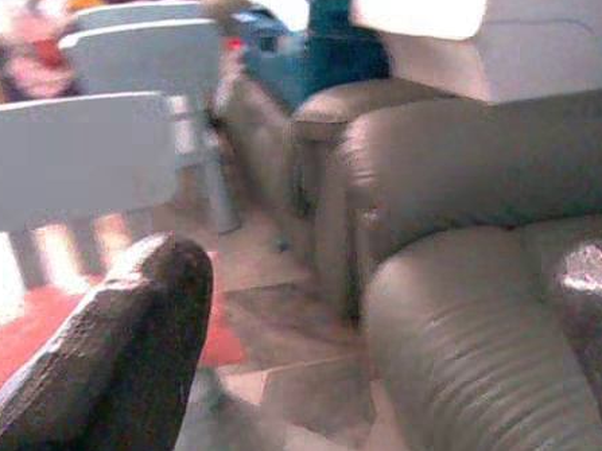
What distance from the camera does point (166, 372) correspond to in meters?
0.079

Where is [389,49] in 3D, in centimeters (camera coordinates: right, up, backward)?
(18.0, 35.6, -108.7)

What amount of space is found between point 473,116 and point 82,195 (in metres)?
0.640

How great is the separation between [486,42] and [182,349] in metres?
0.862

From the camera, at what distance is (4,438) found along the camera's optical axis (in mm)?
58

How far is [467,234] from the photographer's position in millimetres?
807

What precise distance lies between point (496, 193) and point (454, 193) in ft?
0.228

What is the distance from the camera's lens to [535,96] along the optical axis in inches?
35.49

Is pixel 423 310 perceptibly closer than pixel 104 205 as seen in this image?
Yes

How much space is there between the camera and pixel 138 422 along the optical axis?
0.070 metres

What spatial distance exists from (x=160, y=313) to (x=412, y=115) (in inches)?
32.81

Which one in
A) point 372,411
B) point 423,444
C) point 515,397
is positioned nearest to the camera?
point 515,397

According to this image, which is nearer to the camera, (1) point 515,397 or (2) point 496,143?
(1) point 515,397

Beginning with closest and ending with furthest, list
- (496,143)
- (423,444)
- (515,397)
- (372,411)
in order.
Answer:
1. (515,397)
2. (423,444)
3. (496,143)
4. (372,411)

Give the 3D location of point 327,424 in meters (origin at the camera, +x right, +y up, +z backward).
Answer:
(0.056, -0.410, -1.107)

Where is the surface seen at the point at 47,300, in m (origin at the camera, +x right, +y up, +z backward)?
(-0.387, -0.116, -0.867)

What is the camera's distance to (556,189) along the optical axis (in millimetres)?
829

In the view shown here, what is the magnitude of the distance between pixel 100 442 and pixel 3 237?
0.948 metres

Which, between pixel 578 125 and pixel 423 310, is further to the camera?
pixel 578 125

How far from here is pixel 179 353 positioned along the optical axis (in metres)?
0.084

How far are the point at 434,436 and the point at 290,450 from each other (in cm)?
51.1

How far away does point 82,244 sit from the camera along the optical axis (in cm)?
93.8

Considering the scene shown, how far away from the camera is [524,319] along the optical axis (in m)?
0.652
